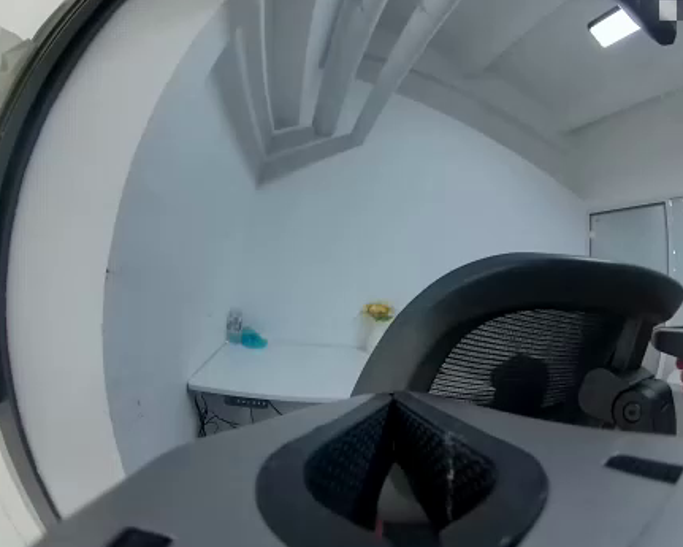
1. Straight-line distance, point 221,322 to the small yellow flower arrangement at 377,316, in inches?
about 31.8 inches
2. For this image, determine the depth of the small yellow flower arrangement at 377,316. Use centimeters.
about 134.3 centimeters
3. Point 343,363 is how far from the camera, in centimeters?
about 110.9 centimeters
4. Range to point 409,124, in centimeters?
about 141.2 centimeters
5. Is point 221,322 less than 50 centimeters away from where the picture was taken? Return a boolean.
false
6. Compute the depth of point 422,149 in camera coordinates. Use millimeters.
about 1423 millimeters
